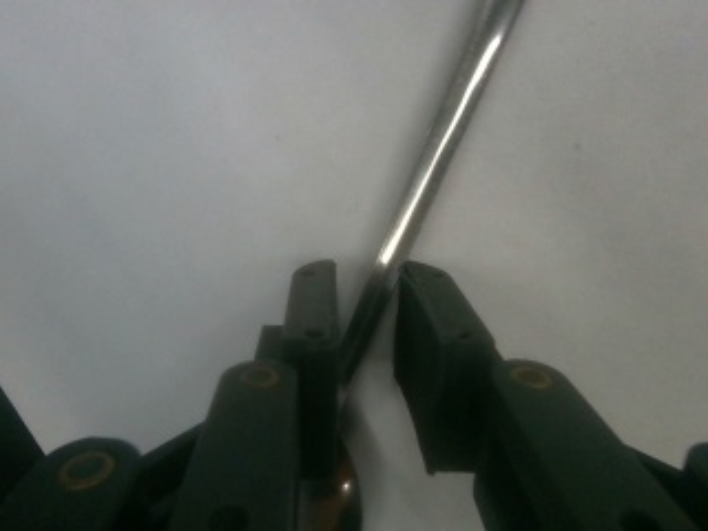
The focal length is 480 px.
Would the white table at (x=98, y=144) be more than 30 centimetres from the camera in this shot?
No.
What's the distance between the steel spoon at (x=430, y=144) and the surface at (x=60, y=503)? (in cm) A rough figure will do. Just the number.
9
Distance of the surface at (x=505, y=138) relative to the white table at (x=98, y=144)? (in cm) A rough figure will do. Just the number.
9
Not the pixel distance, the real one: how far is the surface at (x=100, y=51) from the surface at (x=543, y=140)? (in cm) A rough figure will do. Just the number.
10
The steel spoon at (x=430, y=144) — depth? (in cm) A rough figure will do. Just the number.
11
What's the depth to the surface at (x=140, y=116)? (in cm) A rough figure will do. Just the number.
11
Which one is deeper in the image, the surface at (x=505, y=138) or the surface at (x=60, y=503)?
surface at (x=505, y=138)
